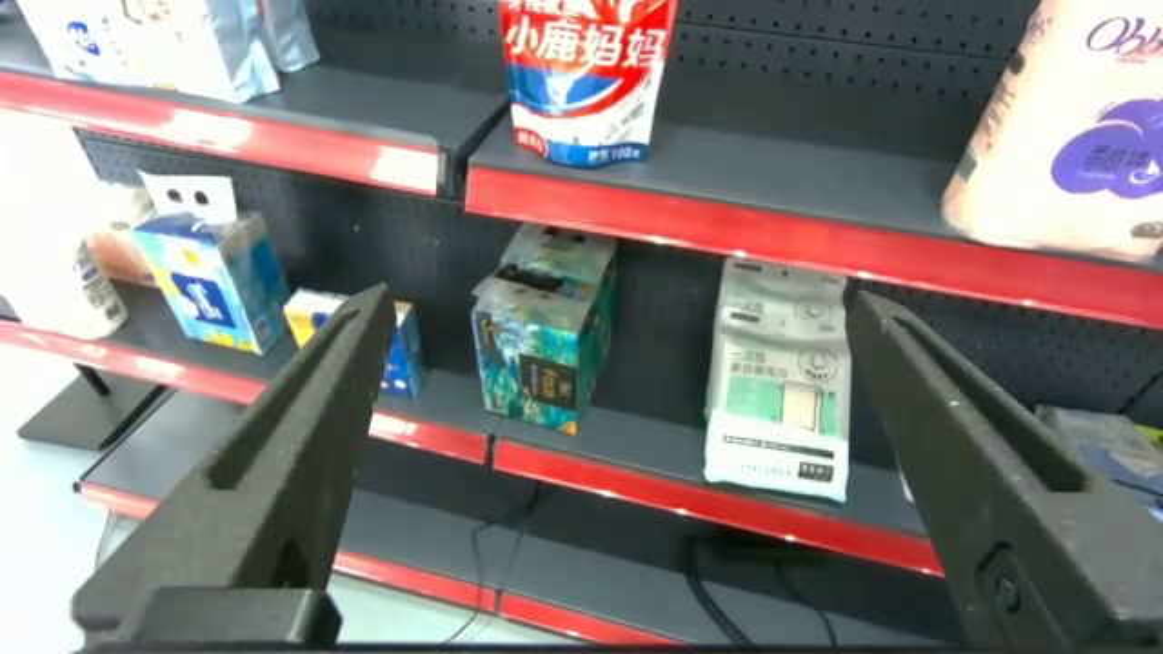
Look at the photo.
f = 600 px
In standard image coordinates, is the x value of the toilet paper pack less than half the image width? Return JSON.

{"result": "no"}

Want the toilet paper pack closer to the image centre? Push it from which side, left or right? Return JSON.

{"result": "right"}

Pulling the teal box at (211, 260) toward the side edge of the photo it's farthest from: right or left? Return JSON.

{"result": "right"}

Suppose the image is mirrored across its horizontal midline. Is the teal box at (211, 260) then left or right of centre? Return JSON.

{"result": "left"}

